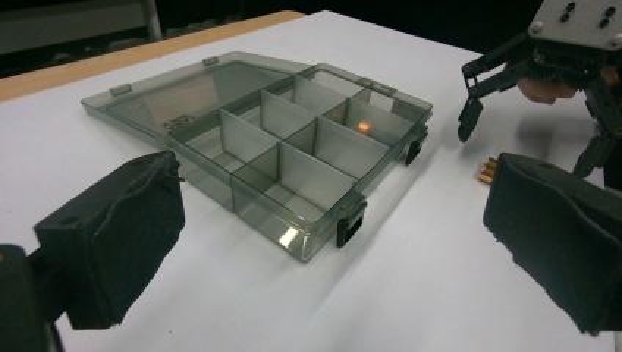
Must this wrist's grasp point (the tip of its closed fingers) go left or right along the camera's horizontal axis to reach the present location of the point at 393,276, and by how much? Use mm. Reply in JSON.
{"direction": "right", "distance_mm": 43}

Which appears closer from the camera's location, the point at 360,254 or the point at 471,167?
the point at 360,254

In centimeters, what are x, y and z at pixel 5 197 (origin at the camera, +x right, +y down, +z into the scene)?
(-21.0, 1.4, 21.7)

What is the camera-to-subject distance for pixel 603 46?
0.749 feet

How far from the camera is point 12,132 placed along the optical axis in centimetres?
27.0

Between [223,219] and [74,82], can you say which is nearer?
[223,219]

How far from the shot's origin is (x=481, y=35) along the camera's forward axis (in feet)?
2.261

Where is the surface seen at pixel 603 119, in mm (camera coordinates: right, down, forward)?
(225, -44, 243)

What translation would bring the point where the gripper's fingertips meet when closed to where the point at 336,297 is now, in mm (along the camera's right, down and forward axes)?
(5, 69, 76)

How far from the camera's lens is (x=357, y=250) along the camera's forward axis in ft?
0.706

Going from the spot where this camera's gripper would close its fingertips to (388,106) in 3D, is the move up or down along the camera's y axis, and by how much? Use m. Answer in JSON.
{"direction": "up", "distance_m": 0.073}

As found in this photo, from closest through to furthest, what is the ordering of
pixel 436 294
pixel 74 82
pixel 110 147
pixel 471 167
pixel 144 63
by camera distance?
pixel 436 294
pixel 110 147
pixel 471 167
pixel 74 82
pixel 144 63

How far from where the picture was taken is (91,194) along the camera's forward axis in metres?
0.067

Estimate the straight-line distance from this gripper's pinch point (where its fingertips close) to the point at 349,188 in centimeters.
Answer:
10.5

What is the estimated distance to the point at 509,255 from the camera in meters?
0.224

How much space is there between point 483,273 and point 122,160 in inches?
11.15

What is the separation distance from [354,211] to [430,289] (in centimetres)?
6.8

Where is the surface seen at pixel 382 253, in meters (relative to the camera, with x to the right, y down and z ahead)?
(0.048, 0.052, 0.215)

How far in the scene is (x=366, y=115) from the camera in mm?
289

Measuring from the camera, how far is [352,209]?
199 millimetres

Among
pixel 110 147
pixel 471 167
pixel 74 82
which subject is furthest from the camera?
pixel 74 82

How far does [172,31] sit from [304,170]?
246.8 centimetres

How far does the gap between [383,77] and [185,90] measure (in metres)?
0.261

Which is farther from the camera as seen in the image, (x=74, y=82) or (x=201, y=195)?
(x=74, y=82)

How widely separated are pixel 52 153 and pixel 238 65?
23.8 cm

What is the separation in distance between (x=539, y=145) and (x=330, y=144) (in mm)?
247

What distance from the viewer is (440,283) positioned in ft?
0.661
